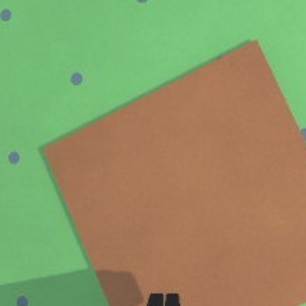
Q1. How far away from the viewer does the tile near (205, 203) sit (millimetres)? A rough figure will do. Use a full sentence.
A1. Measured from the camera, the tile near (205, 203) is 169 mm away.

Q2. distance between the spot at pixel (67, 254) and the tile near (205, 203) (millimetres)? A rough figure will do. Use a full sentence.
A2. The straight-line distance between the spot at pixel (67, 254) and the tile near (205, 203) is 52 mm.

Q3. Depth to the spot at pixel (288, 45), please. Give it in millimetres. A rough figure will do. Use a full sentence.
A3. Seen from the camera, the spot at pixel (288, 45) lies at a depth of 165 mm.

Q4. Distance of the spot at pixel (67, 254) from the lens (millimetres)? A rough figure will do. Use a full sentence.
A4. The camera's distance to the spot at pixel (67, 254) comes out to 185 mm.

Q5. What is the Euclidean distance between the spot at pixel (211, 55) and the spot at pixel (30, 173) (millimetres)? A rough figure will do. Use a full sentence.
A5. distance from the spot at pixel (211, 55) to the spot at pixel (30, 173) is roughly 74 mm

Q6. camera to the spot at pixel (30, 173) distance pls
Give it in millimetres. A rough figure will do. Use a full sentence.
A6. The spot at pixel (30, 173) appears at a camera distance of 191 mm.

